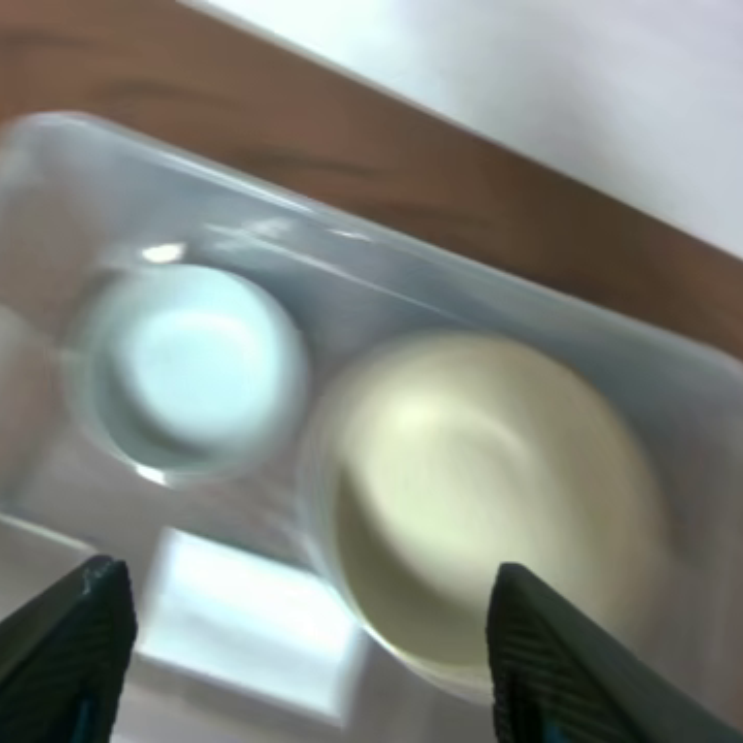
Operator: How far to the side of the end effector does the white bowl located at column 186, row 360 lie (inches)?
Robot: From here, 2.9 inches left.
Operator: How far forward is the white bowl located at column 186, row 360, measured from the fingertips along where the gripper points (inches)?
Robot: Roughly 12.1 inches ahead of the tips.
